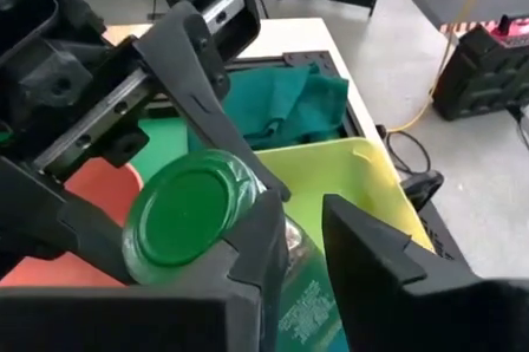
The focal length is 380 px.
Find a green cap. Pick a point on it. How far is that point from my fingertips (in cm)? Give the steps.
Where the fingertips would meet: pixel (305, 207), depth ≈ 10.9 cm
Green cap: pixel (197, 196), depth ≈ 10.9 cm
Ahead = object depth - fingertip depth = 10.9 - 10.9 = 0.0 cm
Right of the fingertips ≈ -3.1 cm
Down from the fingertips ≈ -0.3 cm
Distance = √(ahead² + right² + down²) = √(0.0² + (-3.1)² + (-0.3)²) = 3.1 cm
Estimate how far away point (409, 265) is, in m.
0.064
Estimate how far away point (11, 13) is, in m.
0.124
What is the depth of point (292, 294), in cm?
10.5
